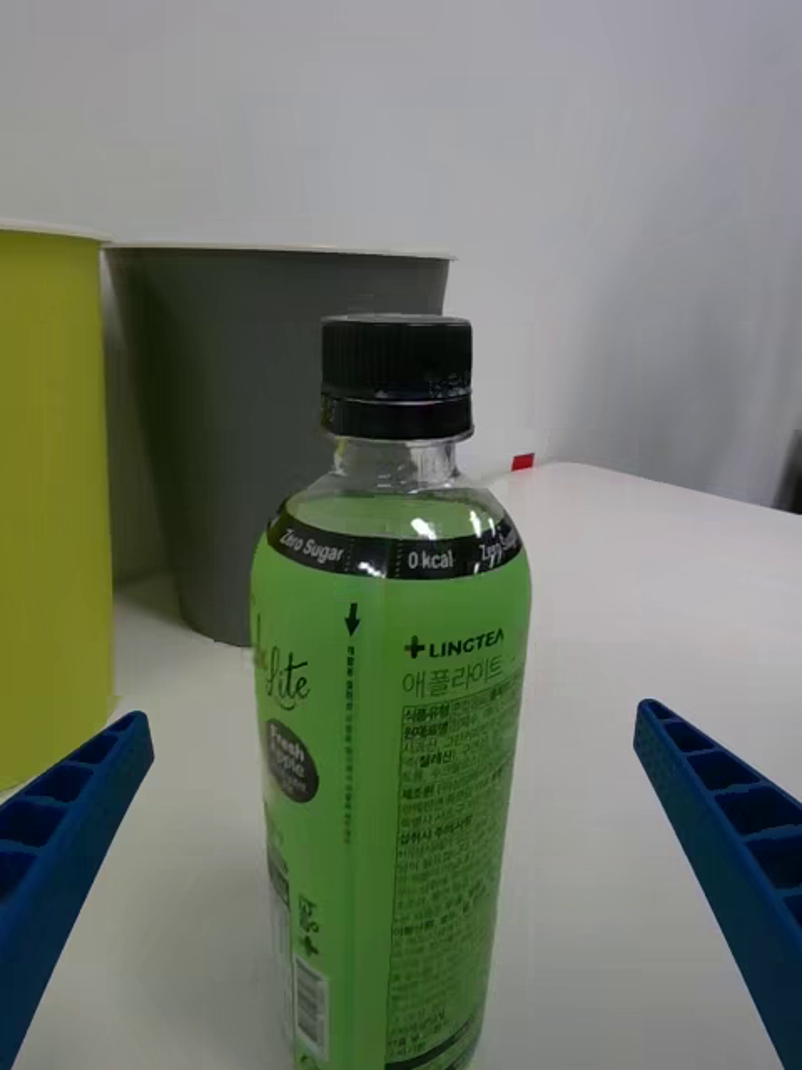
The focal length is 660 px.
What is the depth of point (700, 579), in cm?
51.6
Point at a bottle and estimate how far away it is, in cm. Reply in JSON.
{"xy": [388, 629], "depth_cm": 12.2}
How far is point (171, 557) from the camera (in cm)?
41.8
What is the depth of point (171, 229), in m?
0.431
